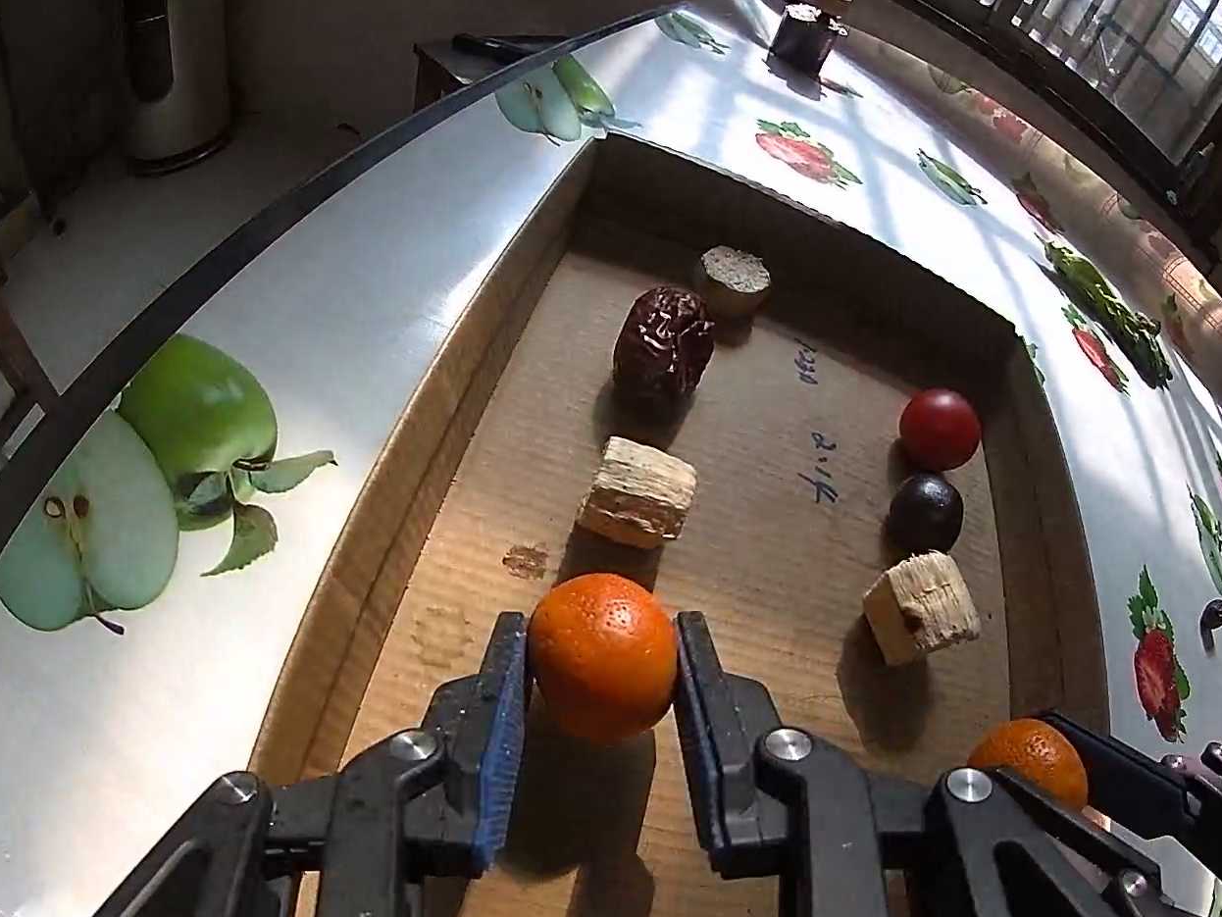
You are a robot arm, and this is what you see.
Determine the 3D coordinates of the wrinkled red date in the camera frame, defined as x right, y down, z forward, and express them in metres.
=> (0.016, -0.032, 0.161)
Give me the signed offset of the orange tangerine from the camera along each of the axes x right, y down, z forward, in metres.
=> (0.000, 0.032, 0.099)
